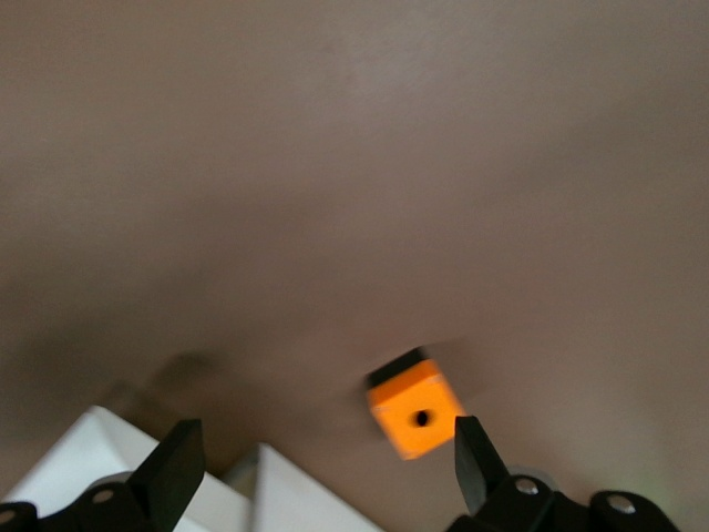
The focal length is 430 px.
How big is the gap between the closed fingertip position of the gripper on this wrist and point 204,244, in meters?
0.305

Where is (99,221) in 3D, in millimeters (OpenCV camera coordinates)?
(-245, -44, 404)

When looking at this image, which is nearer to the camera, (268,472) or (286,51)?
(286,51)

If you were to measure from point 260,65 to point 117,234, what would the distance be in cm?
20.9

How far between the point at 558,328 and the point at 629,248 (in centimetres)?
11.8

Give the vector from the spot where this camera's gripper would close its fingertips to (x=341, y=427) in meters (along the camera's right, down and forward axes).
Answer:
(-0.007, 0.126, 0.335)

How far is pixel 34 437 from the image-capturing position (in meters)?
0.455

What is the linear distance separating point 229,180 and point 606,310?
1.451ft

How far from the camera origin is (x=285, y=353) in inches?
18.28

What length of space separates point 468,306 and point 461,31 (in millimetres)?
275

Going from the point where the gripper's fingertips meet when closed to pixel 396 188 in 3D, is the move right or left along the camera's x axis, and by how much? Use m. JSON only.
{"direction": "right", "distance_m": 0.049}

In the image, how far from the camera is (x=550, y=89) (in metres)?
0.417

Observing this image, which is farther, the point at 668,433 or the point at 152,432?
the point at 668,433

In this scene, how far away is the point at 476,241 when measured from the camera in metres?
0.453

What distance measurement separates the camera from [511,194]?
44.3 cm

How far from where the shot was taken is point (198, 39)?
1.216ft

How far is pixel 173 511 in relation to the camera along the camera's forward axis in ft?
0.402

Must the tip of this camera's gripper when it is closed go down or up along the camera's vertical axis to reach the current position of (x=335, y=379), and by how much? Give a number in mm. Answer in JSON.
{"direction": "down", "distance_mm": 65}

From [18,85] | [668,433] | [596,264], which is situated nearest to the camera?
[18,85]

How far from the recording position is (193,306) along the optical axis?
438 millimetres

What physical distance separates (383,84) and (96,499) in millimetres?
382

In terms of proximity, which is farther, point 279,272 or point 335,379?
point 335,379

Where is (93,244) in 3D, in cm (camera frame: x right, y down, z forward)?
(-25.4, -2.2, 40.9)

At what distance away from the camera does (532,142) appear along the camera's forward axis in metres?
0.430

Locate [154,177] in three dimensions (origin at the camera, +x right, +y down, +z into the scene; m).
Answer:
(-0.190, -0.084, 0.399)

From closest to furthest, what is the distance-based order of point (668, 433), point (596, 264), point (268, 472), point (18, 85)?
point (18, 85)
point (268, 472)
point (596, 264)
point (668, 433)

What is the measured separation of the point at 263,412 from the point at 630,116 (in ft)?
1.645
